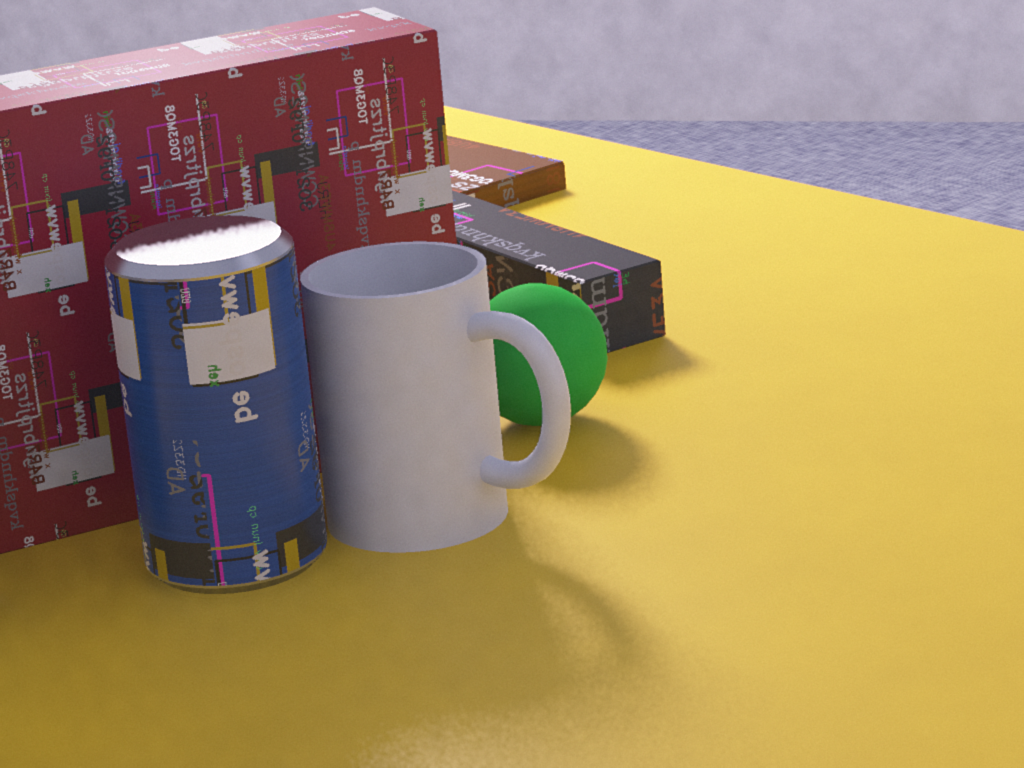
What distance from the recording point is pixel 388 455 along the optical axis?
100.5 centimetres

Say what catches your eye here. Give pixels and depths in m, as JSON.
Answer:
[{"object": "can", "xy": [217, 402], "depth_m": 0.966}]

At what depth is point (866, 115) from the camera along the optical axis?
4.598 m

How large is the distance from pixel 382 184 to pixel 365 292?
0.169ft

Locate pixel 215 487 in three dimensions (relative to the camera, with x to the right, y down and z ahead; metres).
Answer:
(-0.103, 0.036, 0.976)

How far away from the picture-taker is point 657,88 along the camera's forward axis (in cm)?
469.9

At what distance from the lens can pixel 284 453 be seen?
0.984 metres

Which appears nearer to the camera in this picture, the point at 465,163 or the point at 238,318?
the point at 238,318

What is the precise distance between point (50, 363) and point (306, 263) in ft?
0.346

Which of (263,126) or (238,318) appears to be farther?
(263,126)

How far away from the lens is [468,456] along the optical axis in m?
1.013

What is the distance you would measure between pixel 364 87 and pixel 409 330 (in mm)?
120

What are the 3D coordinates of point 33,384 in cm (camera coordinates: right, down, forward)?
(-17.5, 0.0, 103.4)

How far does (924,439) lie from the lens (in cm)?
108.0

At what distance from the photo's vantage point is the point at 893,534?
0.996 metres

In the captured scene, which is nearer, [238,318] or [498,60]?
[238,318]

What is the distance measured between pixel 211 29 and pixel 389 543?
3999mm

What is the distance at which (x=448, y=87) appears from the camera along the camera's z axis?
15.816 feet
